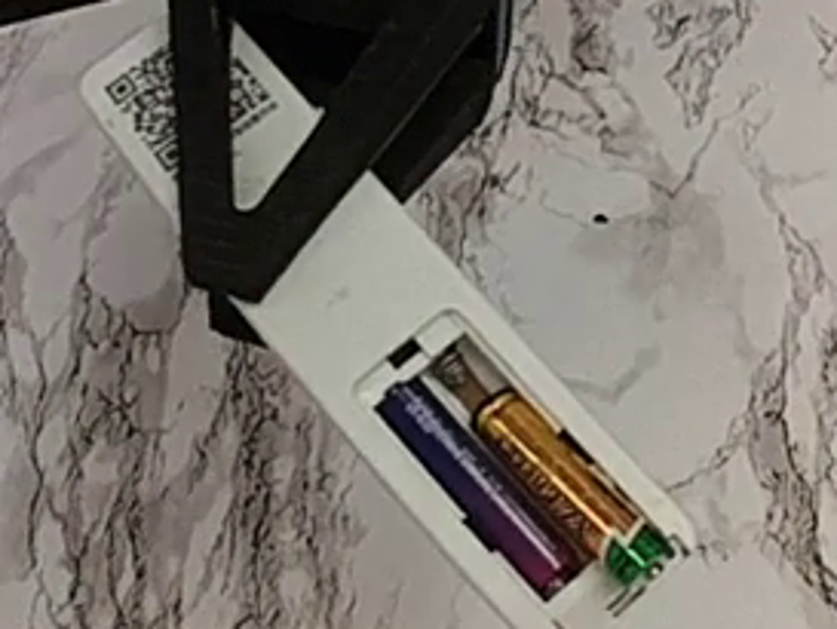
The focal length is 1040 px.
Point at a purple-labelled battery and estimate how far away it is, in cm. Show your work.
Pixel: (436, 437)
Edges: (393, 387), (563, 586)
Apparent size = √((563 - 393)² + (586 - 387)²) = 262 px
Actual size ≈ 4.5 cm
Depth = focal length · actual size / apparent size = 1040 · 4.5 / 262 = 17.9 cm
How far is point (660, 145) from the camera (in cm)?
38.3
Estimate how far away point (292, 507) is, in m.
0.332
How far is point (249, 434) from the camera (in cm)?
35.0
